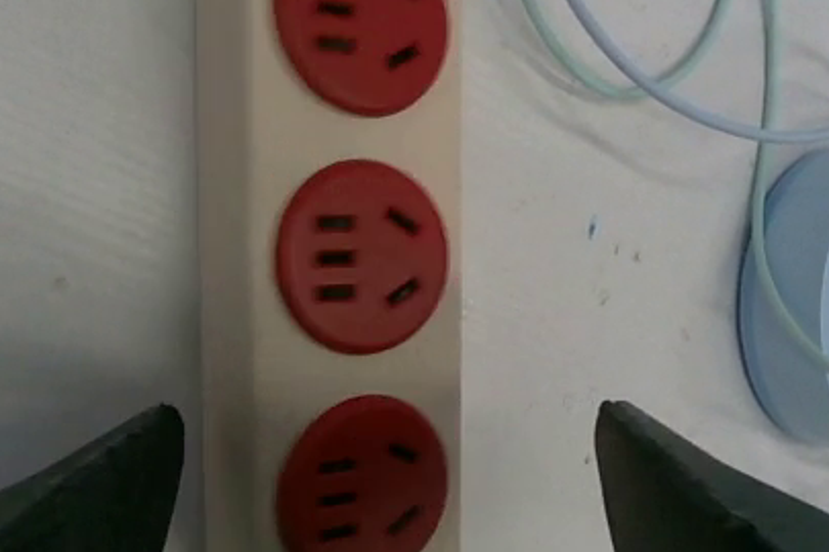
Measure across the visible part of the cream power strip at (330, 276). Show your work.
Real size ≈ 4.9 cm
Endpoints: (203, 276), (457, 276)
Apparent size = 457 − 203 = 254 px
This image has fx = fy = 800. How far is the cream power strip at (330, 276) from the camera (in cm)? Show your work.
Distance = focal length × real size ÷ apparent size = 800 × 4.9 ÷ 254 = 15.4 cm
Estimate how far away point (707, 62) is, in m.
0.235
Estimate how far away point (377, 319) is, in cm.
15.0
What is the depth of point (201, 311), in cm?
15.9
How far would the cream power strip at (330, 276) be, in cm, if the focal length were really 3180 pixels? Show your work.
Distance = focal length × real size ÷ apparent size = 3180 × 4.9 ÷ 254 = 61.3 cm
